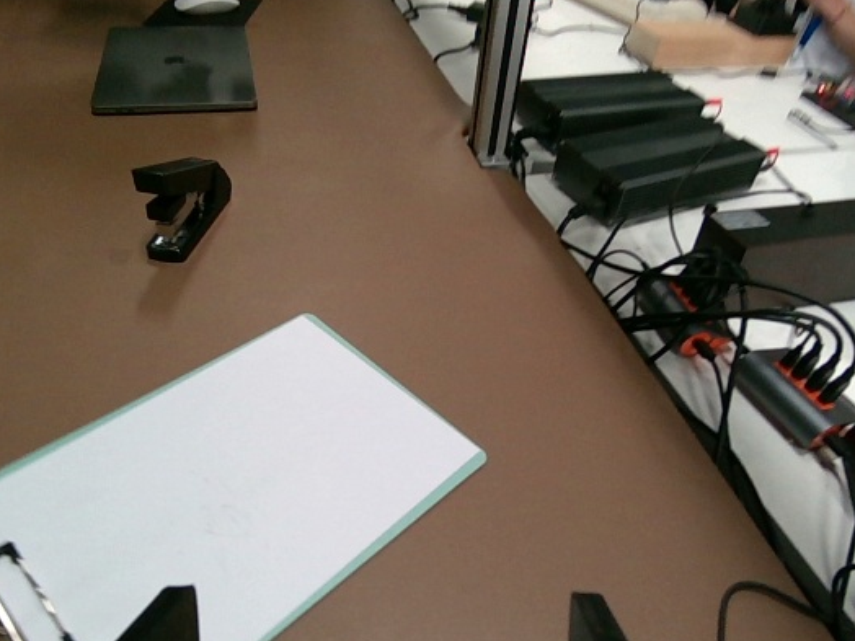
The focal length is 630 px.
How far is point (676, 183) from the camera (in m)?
0.738
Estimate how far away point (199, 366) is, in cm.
52.0
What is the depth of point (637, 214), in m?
0.737
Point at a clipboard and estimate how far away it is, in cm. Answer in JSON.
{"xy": [258, 478], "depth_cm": 44.5}
